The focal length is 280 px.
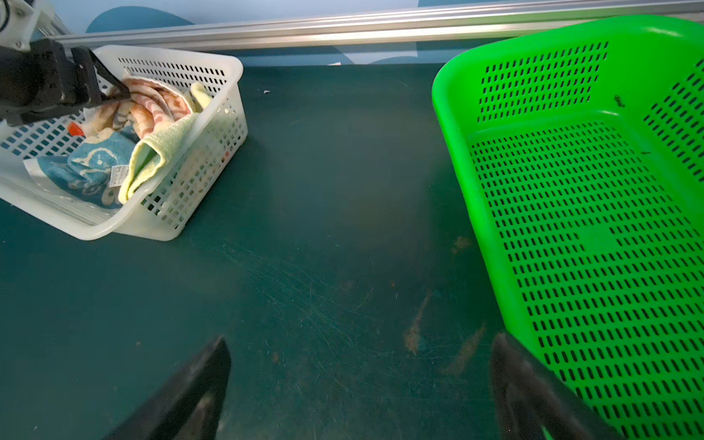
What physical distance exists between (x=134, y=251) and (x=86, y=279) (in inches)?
2.59

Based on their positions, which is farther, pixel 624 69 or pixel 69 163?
pixel 69 163

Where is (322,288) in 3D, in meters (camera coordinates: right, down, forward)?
(-0.032, 0.068, 0.312)

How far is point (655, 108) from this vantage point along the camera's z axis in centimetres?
29.4

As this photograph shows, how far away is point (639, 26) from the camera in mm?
269

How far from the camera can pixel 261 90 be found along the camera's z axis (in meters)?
0.49

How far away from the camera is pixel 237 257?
0.35 metres

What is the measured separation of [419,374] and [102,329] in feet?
1.19

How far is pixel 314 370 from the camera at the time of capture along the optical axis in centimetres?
27.9

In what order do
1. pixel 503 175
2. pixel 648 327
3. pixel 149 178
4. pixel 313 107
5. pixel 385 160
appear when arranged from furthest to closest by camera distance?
1. pixel 313 107
2. pixel 385 160
3. pixel 503 175
4. pixel 149 178
5. pixel 648 327

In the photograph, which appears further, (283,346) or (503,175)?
(503,175)

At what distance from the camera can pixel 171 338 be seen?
1.048 feet

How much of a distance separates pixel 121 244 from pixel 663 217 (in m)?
0.64

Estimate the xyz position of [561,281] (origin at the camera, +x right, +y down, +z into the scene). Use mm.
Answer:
(194, 52, 266)

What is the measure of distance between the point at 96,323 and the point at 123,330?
44 millimetres

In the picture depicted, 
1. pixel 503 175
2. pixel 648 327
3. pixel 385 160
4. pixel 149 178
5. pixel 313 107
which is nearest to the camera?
pixel 648 327

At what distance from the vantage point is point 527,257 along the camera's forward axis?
281 mm

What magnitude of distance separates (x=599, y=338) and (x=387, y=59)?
1.421 feet

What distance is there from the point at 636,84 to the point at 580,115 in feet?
0.18

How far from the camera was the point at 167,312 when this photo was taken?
335 mm

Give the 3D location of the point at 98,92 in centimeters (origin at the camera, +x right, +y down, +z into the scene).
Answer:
(-29.1, -13.7, 30.5)

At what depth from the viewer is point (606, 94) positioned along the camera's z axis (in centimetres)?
32.1

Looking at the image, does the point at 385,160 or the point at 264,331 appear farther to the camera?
the point at 385,160
